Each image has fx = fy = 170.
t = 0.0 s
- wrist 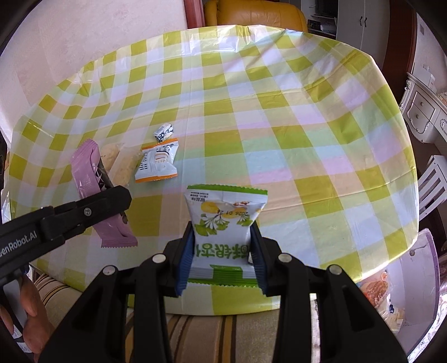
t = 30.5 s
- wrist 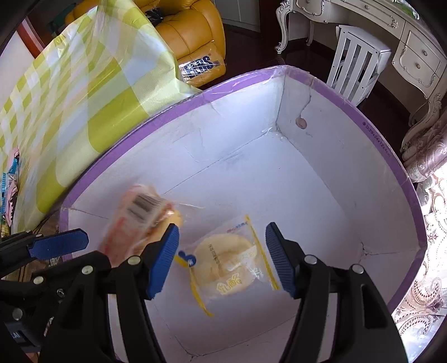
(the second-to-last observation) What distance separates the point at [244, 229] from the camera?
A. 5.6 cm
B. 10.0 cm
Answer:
B. 10.0 cm
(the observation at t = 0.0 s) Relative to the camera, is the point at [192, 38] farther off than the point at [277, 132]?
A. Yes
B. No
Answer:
A. Yes
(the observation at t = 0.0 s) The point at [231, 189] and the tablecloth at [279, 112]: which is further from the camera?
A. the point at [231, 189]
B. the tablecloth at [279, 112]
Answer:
B. the tablecloth at [279, 112]
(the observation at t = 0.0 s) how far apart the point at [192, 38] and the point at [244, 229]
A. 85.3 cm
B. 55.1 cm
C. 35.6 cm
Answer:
B. 55.1 cm
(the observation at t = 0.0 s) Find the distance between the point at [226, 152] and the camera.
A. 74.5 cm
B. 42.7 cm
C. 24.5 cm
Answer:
C. 24.5 cm
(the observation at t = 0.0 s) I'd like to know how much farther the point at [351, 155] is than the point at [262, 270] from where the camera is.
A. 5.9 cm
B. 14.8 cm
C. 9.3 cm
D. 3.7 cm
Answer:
B. 14.8 cm
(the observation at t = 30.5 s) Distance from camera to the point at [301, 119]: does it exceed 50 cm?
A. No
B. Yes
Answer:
A. No
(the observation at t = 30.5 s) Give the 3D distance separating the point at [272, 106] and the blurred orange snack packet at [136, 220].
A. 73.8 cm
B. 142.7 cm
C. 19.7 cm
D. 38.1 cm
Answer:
C. 19.7 cm
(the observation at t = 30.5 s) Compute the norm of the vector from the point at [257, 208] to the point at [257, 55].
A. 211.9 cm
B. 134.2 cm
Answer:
B. 134.2 cm
